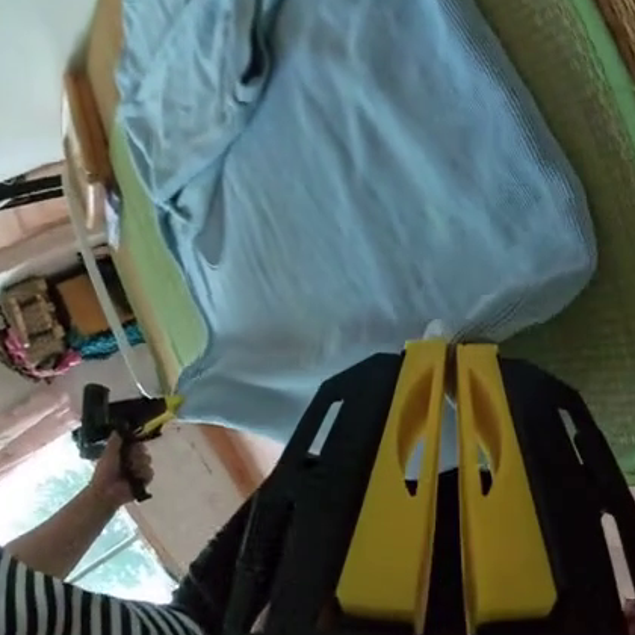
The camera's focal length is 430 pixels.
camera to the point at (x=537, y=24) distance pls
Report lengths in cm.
I'd estimate 11.6 centimeters.
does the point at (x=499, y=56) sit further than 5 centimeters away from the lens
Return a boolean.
true
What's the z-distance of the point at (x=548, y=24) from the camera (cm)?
11.3 centimeters or so.
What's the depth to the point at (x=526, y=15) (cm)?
Around 11.8 centimeters.
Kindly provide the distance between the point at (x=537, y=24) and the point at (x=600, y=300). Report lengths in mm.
They're about 103 millimeters apart.
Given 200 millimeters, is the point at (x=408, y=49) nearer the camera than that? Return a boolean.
true
